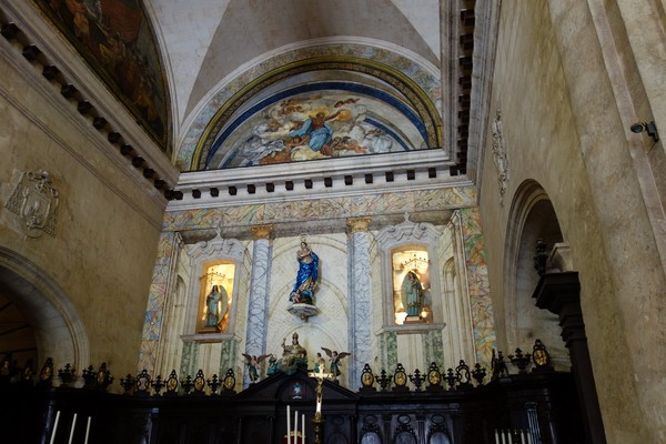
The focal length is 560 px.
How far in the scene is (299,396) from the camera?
968 cm

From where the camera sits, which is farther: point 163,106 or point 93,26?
point 163,106

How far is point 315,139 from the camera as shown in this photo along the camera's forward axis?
1359 cm

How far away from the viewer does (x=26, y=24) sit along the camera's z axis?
8398mm

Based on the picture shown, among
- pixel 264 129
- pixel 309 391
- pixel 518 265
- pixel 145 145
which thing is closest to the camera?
pixel 518 265

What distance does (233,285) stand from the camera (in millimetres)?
11672

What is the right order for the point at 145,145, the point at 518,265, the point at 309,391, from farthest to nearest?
the point at 145,145
the point at 309,391
the point at 518,265

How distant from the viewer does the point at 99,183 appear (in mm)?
10281

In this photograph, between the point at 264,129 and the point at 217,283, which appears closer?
the point at 217,283

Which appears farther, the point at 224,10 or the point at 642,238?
the point at 224,10

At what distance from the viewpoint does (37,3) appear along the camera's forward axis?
8.95 meters

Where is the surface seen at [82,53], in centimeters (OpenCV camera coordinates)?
(-444, -299, 996)

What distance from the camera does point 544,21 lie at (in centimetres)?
474

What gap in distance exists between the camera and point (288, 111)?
47.1 ft

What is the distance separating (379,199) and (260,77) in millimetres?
4941

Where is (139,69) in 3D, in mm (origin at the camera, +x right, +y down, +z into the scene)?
(-4161, -3279, 12055)

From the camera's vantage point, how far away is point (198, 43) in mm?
13383

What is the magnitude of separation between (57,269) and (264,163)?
212 inches

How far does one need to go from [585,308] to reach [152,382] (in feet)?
27.9

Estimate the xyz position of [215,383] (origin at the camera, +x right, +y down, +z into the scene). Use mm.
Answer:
(-2046, 2822, 9805)

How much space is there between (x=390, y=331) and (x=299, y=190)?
368 cm

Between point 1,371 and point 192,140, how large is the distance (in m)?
6.64

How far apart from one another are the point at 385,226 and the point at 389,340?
2358 mm
